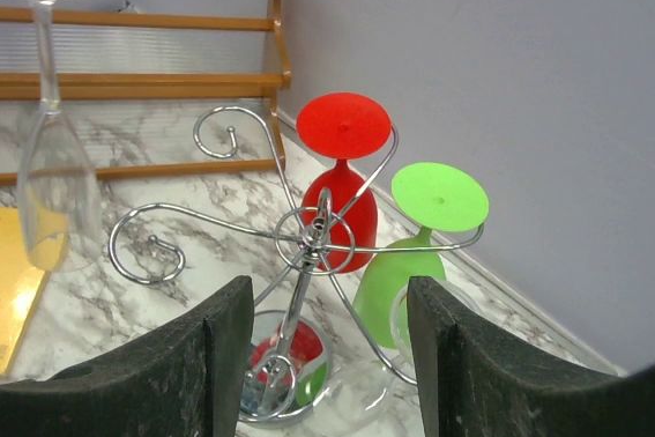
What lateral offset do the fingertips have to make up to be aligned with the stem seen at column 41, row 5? For the stem seen at column 41, row 5: 16.9 centimeters to the left.
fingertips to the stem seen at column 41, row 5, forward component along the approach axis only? 18.4 centimeters or so.
